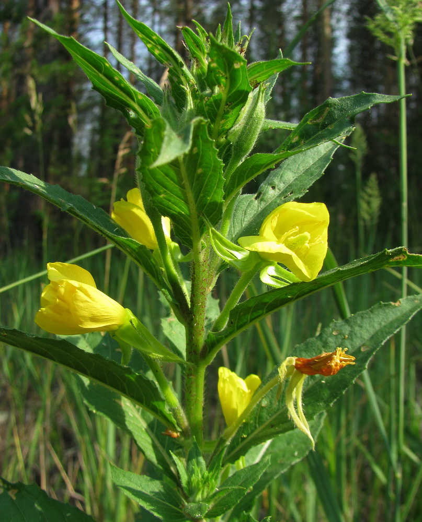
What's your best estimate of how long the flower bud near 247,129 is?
3.3 centimeters
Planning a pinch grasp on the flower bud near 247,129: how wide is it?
0.8 centimeters
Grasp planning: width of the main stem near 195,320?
0.6 centimeters
